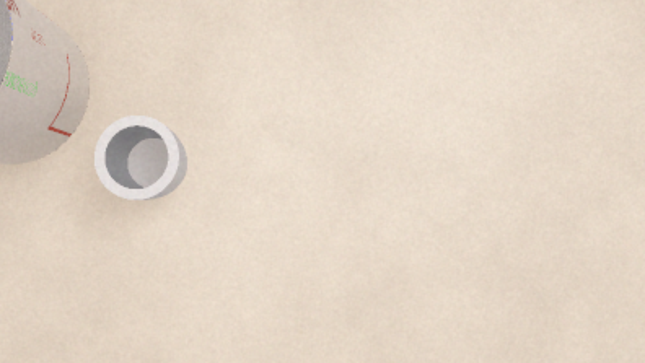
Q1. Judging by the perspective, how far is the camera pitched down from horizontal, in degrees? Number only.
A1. 87

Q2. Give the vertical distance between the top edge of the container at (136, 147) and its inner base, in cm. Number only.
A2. 3.7

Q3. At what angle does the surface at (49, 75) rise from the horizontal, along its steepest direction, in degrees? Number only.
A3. 90

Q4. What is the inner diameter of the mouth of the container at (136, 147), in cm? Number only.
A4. 2.7

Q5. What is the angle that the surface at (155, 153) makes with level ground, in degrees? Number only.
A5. 0

